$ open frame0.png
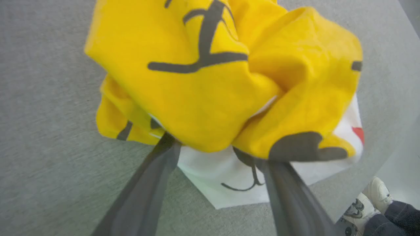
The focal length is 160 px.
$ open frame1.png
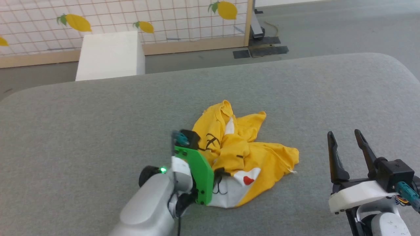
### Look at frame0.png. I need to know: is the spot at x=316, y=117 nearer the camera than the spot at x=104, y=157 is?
yep

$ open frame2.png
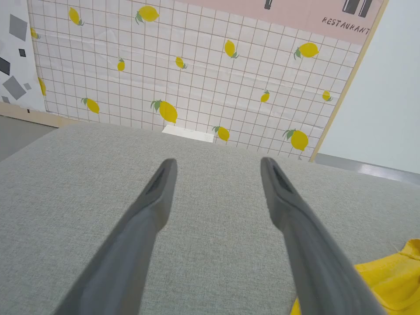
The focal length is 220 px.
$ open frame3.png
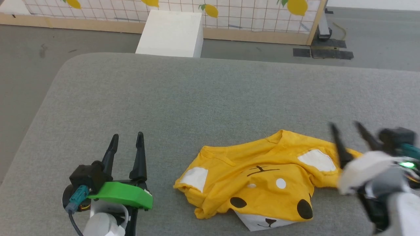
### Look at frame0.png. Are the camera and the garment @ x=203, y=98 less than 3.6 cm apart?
nope

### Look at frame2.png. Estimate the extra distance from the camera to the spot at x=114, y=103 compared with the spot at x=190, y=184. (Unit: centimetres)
approx. 62.6 cm

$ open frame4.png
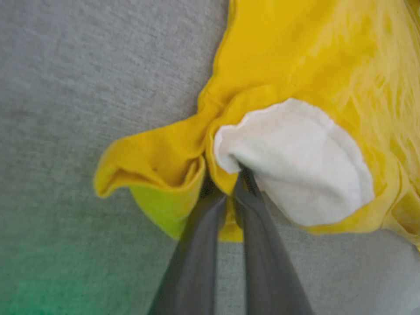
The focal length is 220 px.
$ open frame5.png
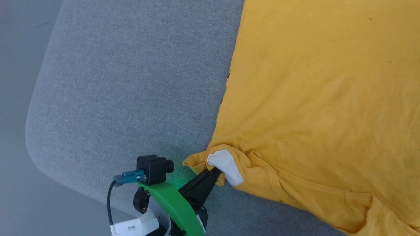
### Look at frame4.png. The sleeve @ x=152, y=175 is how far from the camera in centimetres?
approx. 7.5 cm

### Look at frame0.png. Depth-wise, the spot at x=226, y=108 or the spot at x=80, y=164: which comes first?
the spot at x=226, y=108

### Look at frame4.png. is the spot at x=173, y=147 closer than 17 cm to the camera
yep

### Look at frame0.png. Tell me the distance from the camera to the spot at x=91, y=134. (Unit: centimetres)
approx. 10.6 cm

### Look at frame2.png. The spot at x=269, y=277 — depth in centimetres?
approx. 21.0 cm

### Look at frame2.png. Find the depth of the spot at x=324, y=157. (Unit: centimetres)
approx. 118.4 cm

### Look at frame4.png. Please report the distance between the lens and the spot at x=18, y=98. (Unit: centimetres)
approx. 6.4 cm

